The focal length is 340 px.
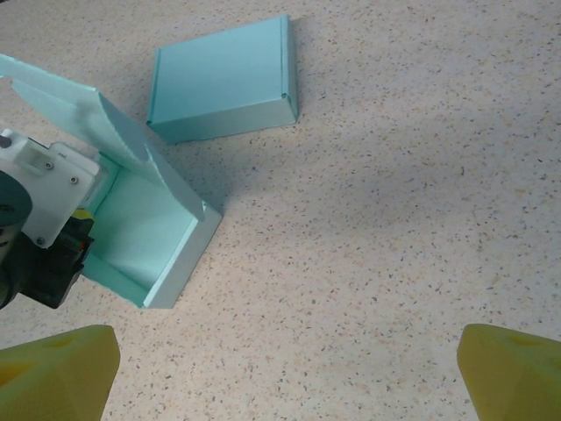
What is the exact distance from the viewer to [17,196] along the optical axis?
0.195 m

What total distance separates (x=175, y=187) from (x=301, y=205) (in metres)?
0.117

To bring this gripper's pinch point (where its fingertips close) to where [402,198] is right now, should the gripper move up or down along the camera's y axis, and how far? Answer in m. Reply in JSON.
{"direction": "up", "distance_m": 0.048}

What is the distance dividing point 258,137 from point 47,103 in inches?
7.24

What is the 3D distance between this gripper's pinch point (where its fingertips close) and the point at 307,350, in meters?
0.204

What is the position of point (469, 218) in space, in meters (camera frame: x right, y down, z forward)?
(0.153, 0.004, 0.278)

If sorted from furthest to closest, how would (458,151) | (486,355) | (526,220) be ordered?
(458,151) > (526,220) > (486,355)

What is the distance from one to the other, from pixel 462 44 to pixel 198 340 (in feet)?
1.227

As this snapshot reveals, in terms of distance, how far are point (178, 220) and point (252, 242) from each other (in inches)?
3.21

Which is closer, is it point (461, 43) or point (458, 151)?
point (458, 151)

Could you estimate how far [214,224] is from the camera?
1.089 feet

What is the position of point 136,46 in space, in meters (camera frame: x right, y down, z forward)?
(-0.196, -0.225, 0.458)

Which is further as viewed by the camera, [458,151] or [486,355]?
[458,151]

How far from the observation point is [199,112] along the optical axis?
33.8 centimetres

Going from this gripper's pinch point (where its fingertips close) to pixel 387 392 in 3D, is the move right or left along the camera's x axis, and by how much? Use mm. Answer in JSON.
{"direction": "right", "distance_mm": 78}

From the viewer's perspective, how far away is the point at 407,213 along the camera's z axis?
0.293m

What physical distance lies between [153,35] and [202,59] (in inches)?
6.01

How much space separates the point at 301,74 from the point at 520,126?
0.698 feet

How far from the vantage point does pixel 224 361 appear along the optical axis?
29.6cm

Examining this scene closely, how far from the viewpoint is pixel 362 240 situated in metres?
0.296

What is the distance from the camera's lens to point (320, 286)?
0.294 m

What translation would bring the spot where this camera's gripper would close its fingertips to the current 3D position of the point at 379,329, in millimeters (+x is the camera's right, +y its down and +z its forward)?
(76, 57, 178)

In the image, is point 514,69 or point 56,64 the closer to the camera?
point 514,69

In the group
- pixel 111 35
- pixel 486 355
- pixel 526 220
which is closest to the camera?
pixel 486 355

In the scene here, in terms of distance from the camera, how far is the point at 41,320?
363 mm

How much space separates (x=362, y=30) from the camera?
36.6cm

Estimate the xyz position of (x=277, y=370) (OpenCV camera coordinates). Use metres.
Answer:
(-0.004, 0.129, 0.282)
